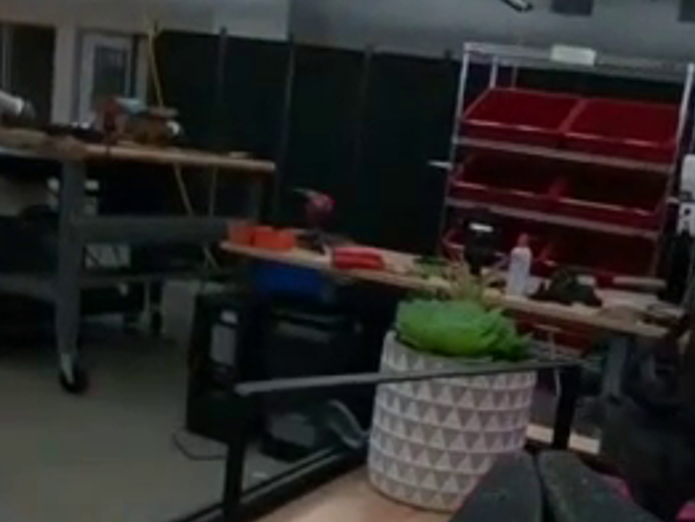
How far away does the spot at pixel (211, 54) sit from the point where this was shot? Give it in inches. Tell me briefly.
The spot at pixel (211, 54) sits 180.7 inches from the camera.
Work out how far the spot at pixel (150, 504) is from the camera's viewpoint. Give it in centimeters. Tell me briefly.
The depth of the spot at pixel (150, 504) is 244.7 centimeters.
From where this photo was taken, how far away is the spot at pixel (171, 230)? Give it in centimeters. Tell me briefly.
The depth of the spot at pixel (171, 230) is 368.4 centimeters.
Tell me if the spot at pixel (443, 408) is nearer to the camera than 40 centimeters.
No
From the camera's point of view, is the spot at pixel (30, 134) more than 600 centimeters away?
No
